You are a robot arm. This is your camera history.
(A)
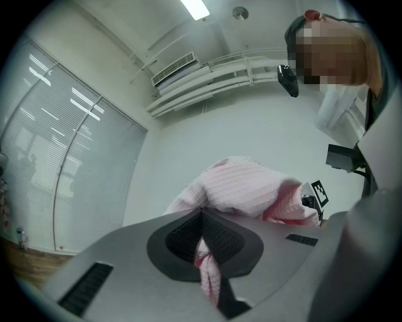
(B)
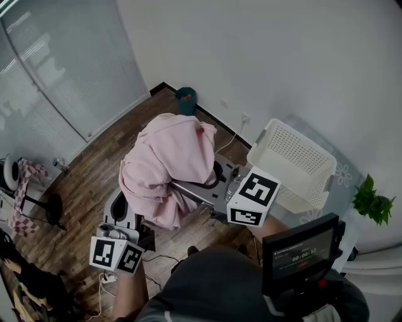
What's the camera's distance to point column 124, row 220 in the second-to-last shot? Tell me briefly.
3.8 ft from the camera.
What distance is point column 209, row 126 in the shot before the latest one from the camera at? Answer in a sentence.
That's 4.7 ft.
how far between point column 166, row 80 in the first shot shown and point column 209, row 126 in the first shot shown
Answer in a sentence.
They're about 3.7 ft apart.
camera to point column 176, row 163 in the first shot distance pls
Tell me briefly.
4.7 ft, roughly.
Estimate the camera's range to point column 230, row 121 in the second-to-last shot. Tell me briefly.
Roughly 4.2 ft.
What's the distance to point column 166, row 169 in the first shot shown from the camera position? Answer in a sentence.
The camera is 4.9 ft from point column 166, row 169 in the first shot shown.
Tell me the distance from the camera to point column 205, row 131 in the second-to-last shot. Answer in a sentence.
I'd say 4.7 ft.
